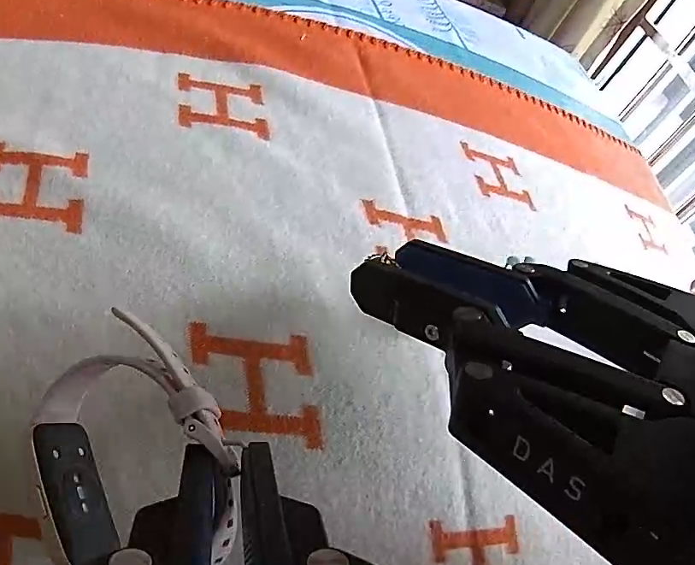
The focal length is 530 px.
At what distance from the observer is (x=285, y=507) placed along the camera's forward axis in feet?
0.31

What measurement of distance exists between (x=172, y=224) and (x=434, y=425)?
5.25 inches

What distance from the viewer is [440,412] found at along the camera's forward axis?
0.691ft

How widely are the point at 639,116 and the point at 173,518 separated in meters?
1.08

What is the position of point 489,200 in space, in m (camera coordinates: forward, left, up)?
(0.301, -0.085, 0.048)

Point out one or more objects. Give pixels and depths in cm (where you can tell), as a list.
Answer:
- cream-and-orange H-pattern blanket (66, 108): 21.2 cm
- pale pink smartwatch (75, 436)

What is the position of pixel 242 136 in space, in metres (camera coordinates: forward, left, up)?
(0.245, 0.048, 0.071)

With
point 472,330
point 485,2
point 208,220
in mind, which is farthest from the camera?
point 485,2

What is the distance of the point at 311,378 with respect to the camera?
0.635ft

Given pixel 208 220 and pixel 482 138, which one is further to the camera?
pixel 482 138

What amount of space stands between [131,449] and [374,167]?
183 mm

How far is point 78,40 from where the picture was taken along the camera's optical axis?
0.788 ft

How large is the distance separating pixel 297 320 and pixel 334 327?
1.6 centimetres

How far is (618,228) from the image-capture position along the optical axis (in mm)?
365

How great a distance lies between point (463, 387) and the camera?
11.9 cm

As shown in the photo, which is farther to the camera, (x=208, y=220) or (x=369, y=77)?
(x=369, y=77)

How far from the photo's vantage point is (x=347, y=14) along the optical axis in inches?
14.31

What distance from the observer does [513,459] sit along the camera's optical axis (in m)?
0.11
